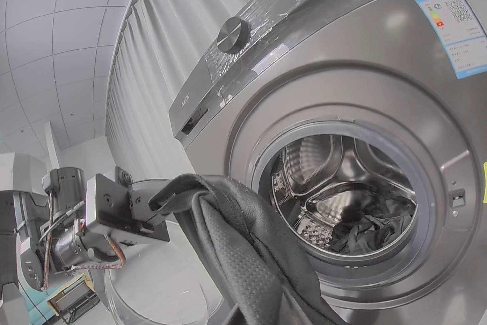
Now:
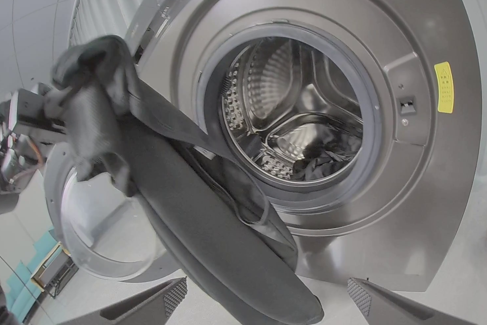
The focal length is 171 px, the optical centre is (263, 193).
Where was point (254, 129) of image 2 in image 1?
[293, 194]
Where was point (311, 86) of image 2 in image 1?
[350, 153]
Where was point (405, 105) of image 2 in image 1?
[456, 198]
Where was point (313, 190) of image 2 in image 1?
[363, 265]
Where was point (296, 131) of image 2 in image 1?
[335, 197]
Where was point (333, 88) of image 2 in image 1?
[373, 157]
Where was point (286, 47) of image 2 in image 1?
hidden
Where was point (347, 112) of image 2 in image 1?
[384, 178]
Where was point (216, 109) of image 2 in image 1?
[268, 187]
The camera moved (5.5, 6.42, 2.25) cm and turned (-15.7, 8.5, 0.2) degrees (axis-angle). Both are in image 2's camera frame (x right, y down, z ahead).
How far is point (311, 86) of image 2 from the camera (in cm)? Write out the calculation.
Same point in image 1: (350, 153)
Lens distortion: too large to triangulate
Depth by eye ≈ 42.0 cm
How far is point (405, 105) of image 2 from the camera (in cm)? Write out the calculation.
Same point in image 1: (456, 198)
Lens distortion: too large to triangulate
Depth by eye ≈ 14.8 cm
